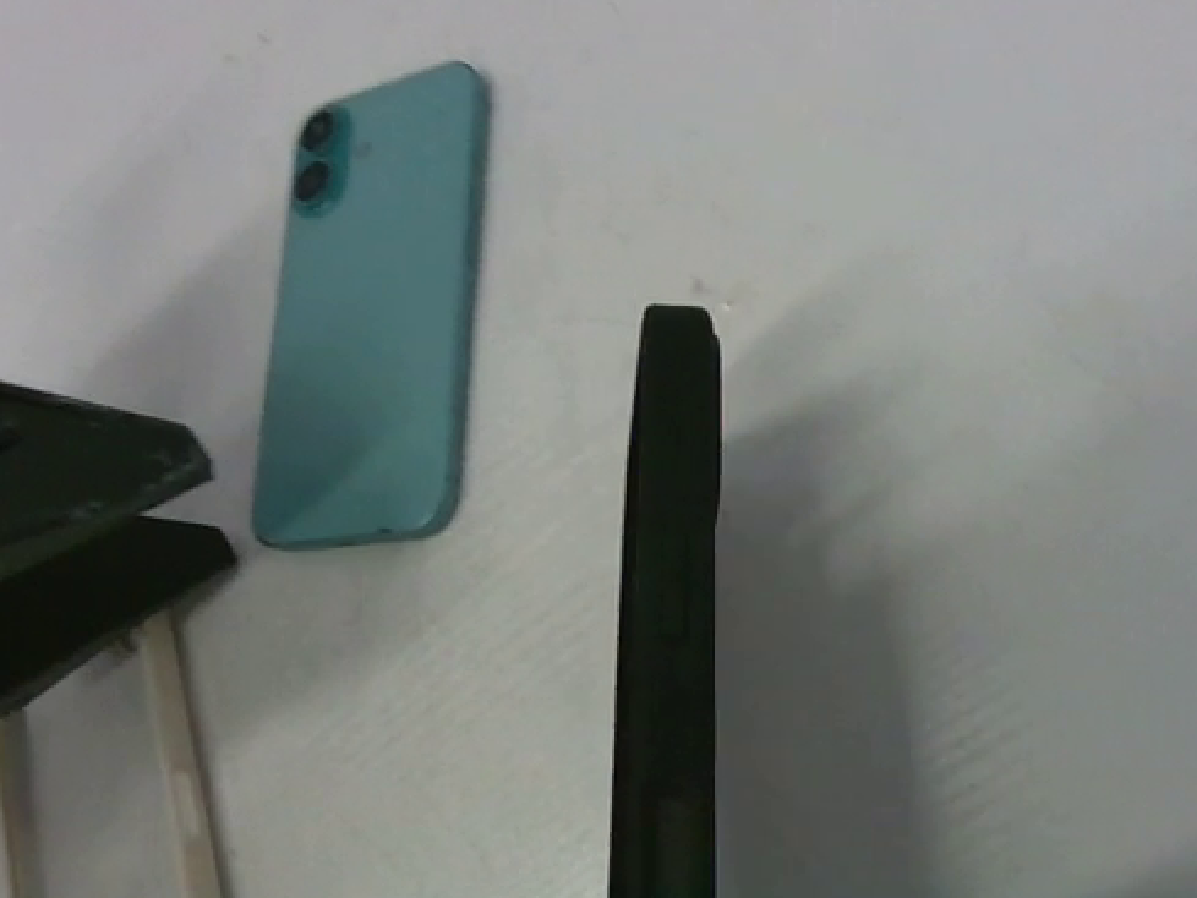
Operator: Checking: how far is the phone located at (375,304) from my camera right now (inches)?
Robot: about 9.2in
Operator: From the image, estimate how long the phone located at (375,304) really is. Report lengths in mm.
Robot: about 112mm
